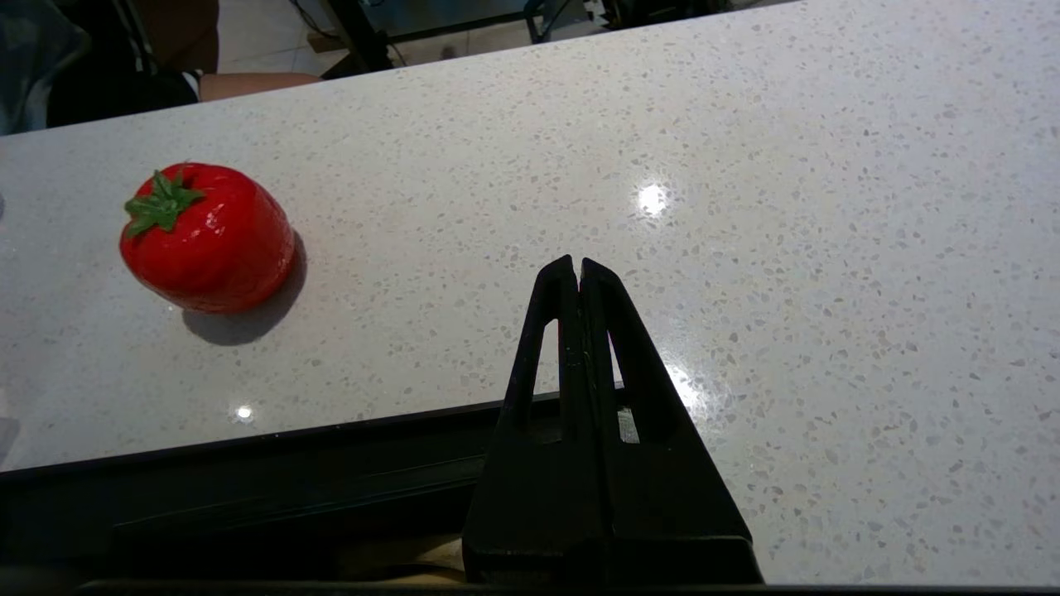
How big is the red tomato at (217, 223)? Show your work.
Actual size ≈ 7.1 cm
Opposite edges: (167, 299), (249, 177)
Size in the image = √((249 − 167)² + (299 − 177)²) = 147 px
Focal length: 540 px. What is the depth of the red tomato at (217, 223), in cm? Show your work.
Distance = focal length × actual size ÷ size in the image = 540 × 7.1 ÷ 147 = 26.1 cm
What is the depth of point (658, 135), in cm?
28.9
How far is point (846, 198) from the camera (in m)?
0.25
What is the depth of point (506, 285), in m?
0.27
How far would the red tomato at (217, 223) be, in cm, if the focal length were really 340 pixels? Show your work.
Distance = focal length × actual size ÷ size in the image = 340 × 7.1 ÷ 147 = 16.4 cm
